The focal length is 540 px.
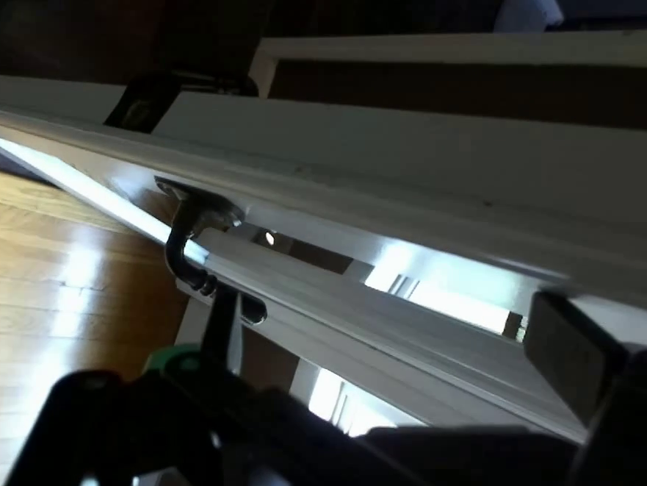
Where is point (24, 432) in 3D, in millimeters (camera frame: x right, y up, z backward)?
(-691, -439, -1201)

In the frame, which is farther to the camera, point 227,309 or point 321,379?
point 321,379

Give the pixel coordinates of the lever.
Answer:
[178,244]

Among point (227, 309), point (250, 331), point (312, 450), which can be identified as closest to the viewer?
point (312, 450)

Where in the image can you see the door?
(400,159)

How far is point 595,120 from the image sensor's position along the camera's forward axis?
891 mm

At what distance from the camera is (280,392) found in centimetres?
9.9

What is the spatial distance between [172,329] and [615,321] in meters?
1.41

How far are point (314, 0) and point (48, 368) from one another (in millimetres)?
1199

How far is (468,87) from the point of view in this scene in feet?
3.39

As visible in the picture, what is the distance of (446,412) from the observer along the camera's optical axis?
0.92 m

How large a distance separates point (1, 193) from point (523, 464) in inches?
46.81

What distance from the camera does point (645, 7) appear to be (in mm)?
2154

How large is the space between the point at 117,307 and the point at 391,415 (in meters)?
0.70

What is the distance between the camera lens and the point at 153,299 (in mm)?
1387

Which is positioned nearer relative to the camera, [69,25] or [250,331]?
[69,25]

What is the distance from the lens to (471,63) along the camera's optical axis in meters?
1.04

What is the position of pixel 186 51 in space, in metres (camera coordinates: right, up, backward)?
(-0.330, 0.463, -1.281)

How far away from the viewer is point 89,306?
1.25 m
